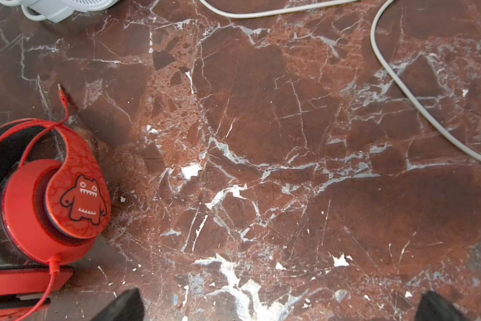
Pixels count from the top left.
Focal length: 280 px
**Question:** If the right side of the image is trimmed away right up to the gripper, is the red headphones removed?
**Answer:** No

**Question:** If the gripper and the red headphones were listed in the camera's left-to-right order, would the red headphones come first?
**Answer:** Yes

